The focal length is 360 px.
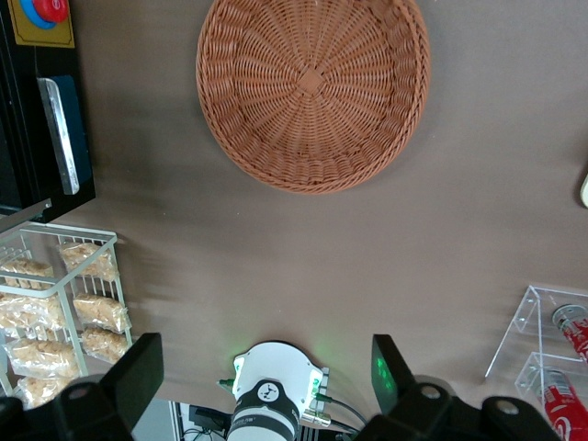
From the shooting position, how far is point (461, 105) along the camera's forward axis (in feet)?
1.578

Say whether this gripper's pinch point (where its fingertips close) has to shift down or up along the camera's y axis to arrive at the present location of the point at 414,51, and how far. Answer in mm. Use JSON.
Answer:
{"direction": "up", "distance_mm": 253}

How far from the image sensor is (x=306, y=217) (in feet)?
1.946

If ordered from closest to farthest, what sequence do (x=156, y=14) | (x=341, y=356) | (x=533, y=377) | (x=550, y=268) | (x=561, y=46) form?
1. (x=561, y=46)
2. (x=156, y=14)
3. (x=550, y=268)
4. (x=533, y=377)
5. (x=341, y=356)

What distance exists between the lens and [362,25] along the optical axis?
442 mm

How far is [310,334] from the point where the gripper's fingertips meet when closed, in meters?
0.573

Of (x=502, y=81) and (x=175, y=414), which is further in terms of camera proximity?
(x=175, y=414)

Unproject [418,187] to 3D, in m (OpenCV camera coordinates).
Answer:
(0.186, -0.057, 0.542)

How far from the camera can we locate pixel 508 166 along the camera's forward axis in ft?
1.668

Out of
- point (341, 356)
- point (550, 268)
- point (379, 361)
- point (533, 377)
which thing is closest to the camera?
point (379, 361)

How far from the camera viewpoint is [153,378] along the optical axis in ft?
0.467

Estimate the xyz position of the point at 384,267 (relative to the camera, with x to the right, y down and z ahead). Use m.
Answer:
(0.152, 0.073, 0.614)

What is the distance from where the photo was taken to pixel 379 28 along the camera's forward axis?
443mm

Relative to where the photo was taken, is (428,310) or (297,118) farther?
(428,310)

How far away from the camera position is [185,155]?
1.886 ft

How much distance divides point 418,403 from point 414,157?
469 mm

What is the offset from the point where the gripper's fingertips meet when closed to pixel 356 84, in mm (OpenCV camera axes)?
(93, -239, 310)

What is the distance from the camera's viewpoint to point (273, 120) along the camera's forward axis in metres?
0.514

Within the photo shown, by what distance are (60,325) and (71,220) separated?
20.7cm

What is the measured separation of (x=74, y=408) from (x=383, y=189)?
19.89 inches

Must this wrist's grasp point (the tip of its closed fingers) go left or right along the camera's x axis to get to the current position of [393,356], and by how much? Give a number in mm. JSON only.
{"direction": "right", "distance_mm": 47}

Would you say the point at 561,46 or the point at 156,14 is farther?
the point at 156,14

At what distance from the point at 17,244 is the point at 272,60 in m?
0.628

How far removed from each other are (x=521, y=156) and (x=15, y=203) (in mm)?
693

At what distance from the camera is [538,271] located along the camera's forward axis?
0.575 metres

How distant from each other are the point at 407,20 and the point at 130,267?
2.064ft

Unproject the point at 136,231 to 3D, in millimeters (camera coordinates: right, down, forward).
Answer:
(-296, 10, 658)
